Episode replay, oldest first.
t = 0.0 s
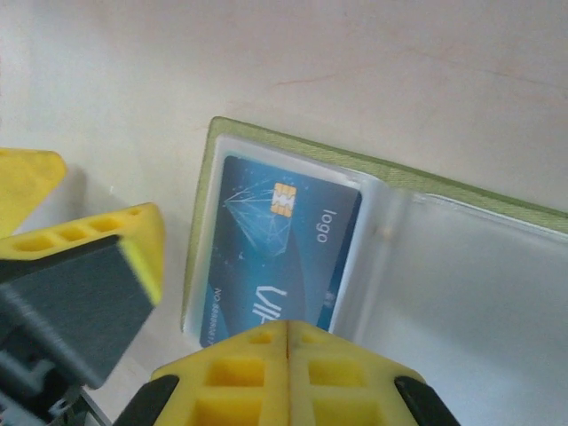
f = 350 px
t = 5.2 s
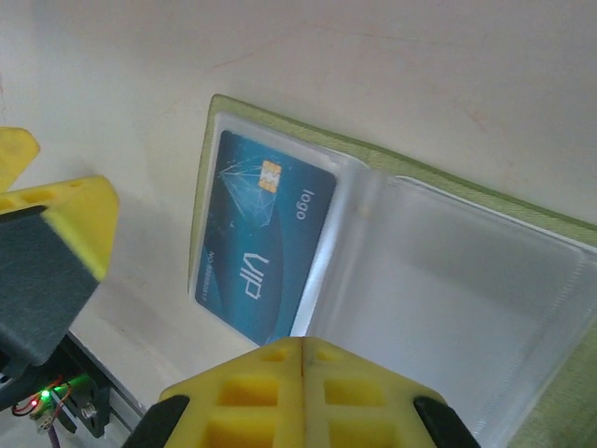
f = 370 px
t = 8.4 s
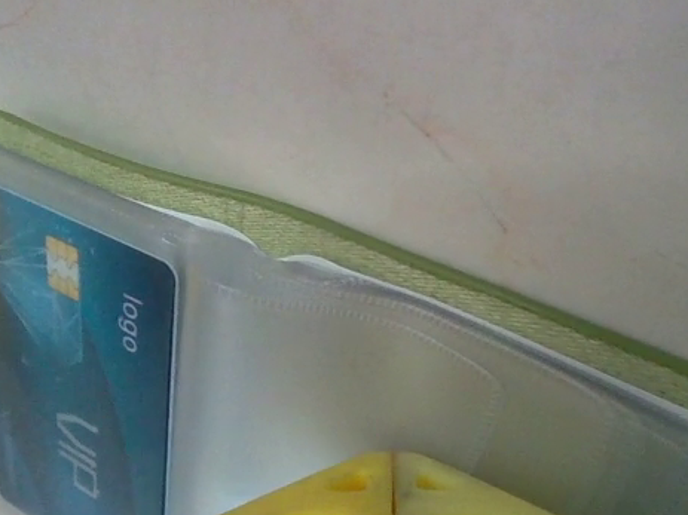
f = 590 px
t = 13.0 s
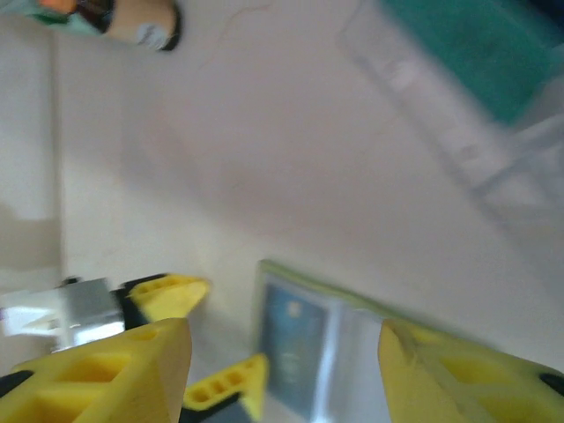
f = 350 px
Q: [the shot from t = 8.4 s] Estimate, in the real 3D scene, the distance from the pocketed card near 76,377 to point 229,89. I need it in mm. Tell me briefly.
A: Estimated: 65 mm.
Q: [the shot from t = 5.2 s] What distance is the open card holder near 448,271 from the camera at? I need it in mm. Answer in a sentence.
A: It's about 119 mm away.
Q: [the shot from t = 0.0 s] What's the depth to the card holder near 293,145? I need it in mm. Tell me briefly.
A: Estimated at 134 mm.
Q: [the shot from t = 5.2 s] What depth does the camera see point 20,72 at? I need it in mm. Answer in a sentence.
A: Its depth is about 280 mm.
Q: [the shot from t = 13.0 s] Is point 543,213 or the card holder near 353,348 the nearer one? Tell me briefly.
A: point 543,213
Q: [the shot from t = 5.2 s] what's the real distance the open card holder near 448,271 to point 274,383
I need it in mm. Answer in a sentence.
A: I'd say 74 mm.
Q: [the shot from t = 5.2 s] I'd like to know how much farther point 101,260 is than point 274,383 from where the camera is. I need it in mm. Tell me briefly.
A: Estimated 65 mm.
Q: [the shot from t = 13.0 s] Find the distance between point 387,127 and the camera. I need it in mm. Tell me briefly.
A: About 190 mm.
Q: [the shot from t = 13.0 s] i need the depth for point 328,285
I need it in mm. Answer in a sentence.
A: That's 227 mm.
